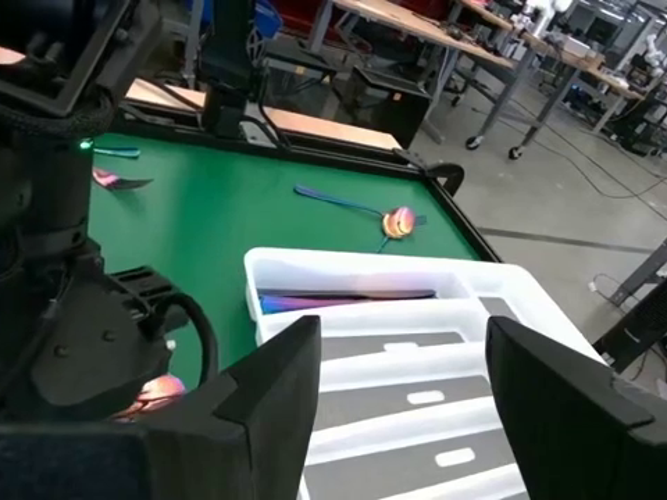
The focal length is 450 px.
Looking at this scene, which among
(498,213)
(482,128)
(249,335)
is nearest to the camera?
(249,335)

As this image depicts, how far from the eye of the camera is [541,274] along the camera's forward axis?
263.1 centimetres

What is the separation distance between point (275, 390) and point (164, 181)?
0.519 meters

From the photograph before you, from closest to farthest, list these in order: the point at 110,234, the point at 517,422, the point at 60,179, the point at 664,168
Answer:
1. the point at 517,422
2. the point at 60,179
3. the point at 110,234
4. the point at 664,168

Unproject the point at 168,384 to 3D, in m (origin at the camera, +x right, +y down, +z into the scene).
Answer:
(-0.117, 0.096, 0.329)

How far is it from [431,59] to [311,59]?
1.674m

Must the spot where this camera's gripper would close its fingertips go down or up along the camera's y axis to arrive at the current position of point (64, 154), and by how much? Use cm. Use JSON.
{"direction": "up", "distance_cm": 5.7}

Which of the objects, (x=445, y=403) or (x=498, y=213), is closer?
(x=445, y=403)

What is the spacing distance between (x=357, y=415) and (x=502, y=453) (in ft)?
0.465

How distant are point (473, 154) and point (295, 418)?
3984 millimetres

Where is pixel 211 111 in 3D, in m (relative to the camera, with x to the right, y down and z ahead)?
(-0.165, -0.189, 0.625)

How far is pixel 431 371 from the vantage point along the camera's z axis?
0.442m

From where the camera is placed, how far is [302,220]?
585mm

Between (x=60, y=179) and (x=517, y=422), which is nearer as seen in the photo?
(x=517, y=422)

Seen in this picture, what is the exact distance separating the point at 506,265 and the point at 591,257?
292.9 cm

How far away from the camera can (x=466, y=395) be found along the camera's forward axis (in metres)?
0.439

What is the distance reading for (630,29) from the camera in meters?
4.336

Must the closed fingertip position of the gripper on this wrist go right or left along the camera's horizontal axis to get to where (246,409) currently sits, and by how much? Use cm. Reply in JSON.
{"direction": "left", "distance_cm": 3.0}

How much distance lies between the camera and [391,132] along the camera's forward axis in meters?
2.685

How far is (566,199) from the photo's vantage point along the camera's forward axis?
375.7 cm

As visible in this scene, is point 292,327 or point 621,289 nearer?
point 292,327

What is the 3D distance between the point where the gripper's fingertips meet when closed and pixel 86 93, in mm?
152

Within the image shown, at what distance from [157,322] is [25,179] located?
8.7 cm

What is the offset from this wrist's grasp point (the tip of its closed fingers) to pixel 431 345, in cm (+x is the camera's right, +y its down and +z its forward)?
(8.8, 8.3, 37.0)

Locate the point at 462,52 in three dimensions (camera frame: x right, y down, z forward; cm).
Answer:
(96.8, -148.6, 331.4)

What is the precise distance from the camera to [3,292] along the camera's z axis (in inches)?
7.84

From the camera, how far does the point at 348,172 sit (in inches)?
28.82
